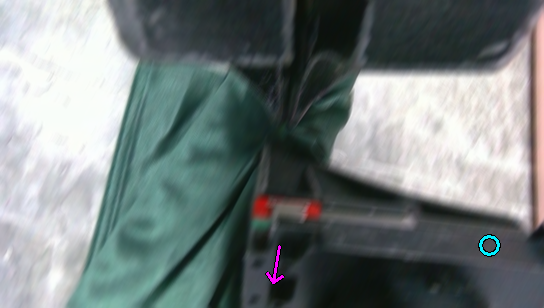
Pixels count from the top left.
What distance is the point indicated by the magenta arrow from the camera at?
0.084 m
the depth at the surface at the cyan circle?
0.073 m
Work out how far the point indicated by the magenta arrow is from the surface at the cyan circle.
0.061 m
